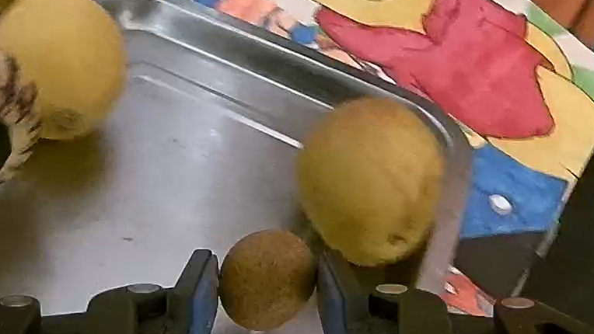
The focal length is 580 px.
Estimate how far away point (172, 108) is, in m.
0.25
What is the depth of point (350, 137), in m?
0.19
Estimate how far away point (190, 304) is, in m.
0.11
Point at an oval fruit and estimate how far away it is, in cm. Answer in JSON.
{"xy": [370, 167], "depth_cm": 17.9}
